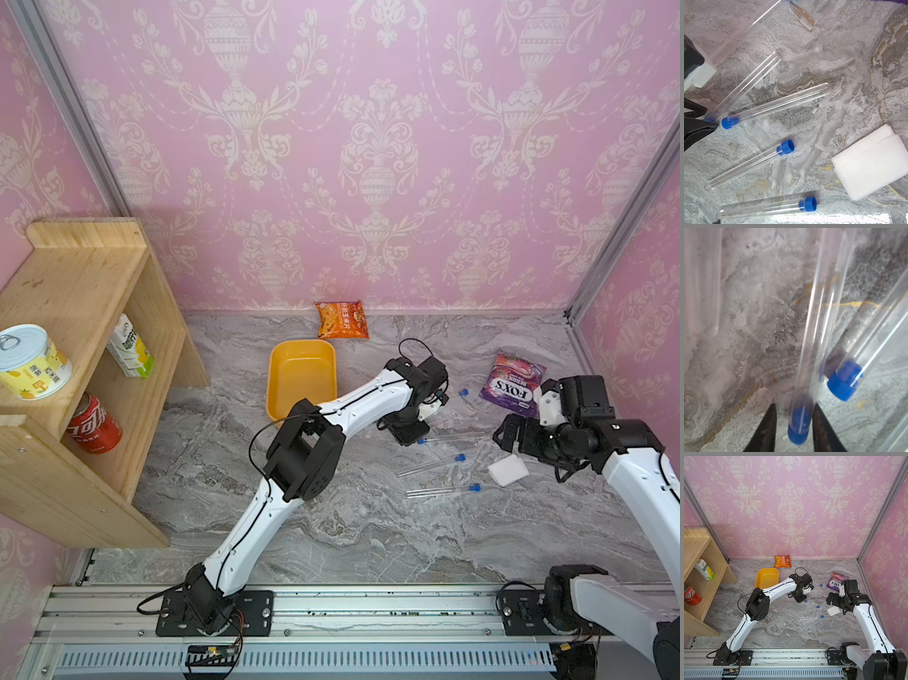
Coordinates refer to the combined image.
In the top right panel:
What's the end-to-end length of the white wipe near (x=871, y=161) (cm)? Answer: 7.8
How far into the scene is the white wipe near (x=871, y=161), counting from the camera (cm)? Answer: 20.4
